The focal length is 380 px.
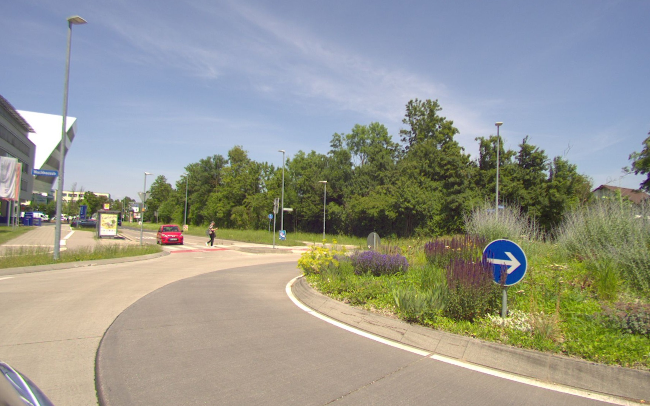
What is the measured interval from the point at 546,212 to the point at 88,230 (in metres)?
58.9

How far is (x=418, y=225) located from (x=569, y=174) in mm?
13454

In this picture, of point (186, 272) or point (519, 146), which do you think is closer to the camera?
point (186, 272)

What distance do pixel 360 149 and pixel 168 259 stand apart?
4131cm

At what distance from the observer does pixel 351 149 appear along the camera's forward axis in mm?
58070

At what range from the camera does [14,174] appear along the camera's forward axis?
38.8 m

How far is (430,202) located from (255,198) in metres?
31.9

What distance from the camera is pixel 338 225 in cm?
4357

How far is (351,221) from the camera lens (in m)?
41.6

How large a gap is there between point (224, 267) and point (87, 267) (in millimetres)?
4690

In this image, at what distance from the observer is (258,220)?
63383 mm

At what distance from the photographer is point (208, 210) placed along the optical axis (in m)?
78.8

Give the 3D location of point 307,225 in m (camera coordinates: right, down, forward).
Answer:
(-2.26, 2.88, 50.76)

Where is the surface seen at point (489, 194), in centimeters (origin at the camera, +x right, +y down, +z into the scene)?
(1527, -73, 3492)

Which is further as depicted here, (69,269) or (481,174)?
(481,174)

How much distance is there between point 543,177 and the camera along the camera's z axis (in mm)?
33365

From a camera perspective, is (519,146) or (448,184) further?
(448,184)

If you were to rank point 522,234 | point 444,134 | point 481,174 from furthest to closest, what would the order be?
1. point 444,134
2. point 481,174
3. point 522,234

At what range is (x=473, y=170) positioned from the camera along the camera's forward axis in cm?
3798

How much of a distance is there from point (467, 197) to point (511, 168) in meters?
4.67

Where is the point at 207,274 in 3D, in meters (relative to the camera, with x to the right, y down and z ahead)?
(-3.75, 2.23, 12.09)

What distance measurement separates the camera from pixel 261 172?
239 ft

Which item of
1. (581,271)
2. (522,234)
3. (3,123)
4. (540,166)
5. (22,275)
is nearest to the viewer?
(581,271)
